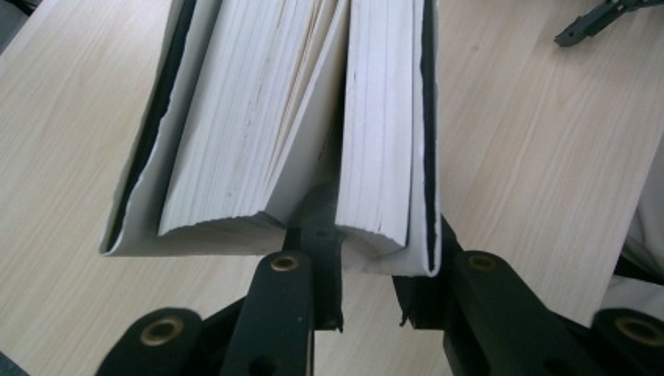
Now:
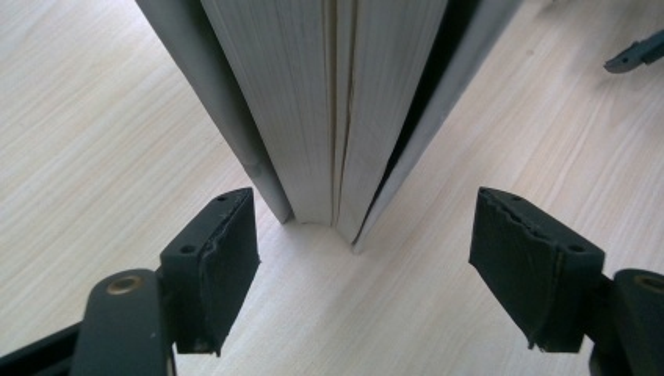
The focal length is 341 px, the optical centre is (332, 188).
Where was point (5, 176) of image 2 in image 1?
[55, 258]
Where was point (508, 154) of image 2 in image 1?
[465, 153]
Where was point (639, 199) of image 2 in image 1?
[592, 172]
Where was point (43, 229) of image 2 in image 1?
[93, 296]
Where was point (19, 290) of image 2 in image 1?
[89, 347]
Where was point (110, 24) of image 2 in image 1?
[103, 107]
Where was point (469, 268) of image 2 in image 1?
hidden
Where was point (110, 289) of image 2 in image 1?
on the gripper
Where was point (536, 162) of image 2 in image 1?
[492, 155]
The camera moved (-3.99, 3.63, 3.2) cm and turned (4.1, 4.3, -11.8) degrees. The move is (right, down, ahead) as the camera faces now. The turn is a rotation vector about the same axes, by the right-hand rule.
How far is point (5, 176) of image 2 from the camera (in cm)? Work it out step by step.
Same point in image 1: (55, 258)
Lens distortion: small
With the camera's turn undone = (55, 258) rotated by (-4.1, -4.3, 11.8) degrees = (-6, 223)
Parallax in y = 223 - 176 = 47 px
Pixels from centre = 223 - 188 = 35 px
Depth = (focal length × move down - pixels from centre × move ahead) / parallax = (341 × 3.63 - 35 × 3.2) / 47 = (1237.83 - 112) / 47 = 1125.83 / 47 = 24.0 cm
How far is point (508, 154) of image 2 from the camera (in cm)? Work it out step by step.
Same point in image 1: (465, 153)
Lens distortion: small
With the camera's turn undone = (465, 153) rotated by (-4.1, -4.3, 11.8) degrees = (438, 202)
Parallax in x = 438 - 508 = -70 px
Pixels from centre = 438 - 332 = 106 px
Depth = (focal length × move right - pixels from centre × move ahead) / parallax = (341 × (-3.99) - 106 × 3.2) / (-70) = (-1360.59 - 339.2) / (-70) = -1699.79 / (-70) = 24.3 cm
